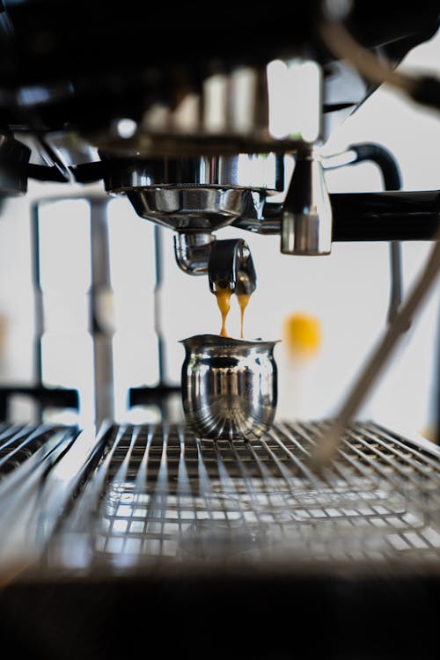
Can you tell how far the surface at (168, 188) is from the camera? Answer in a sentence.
It's roughly 721 millimetres from the lens.
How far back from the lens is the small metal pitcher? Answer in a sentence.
It's 748 millimetres away.
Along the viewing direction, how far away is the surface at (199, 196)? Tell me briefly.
Roughly 725 millimetres.
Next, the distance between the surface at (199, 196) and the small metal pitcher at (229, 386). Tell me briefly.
Roughly 111 millimetres in a straight line.
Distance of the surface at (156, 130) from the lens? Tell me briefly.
591 millimetres.
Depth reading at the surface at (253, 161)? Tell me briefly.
722 millimetres or so.
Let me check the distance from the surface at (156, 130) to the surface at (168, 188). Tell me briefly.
Just about 131 millimetres.
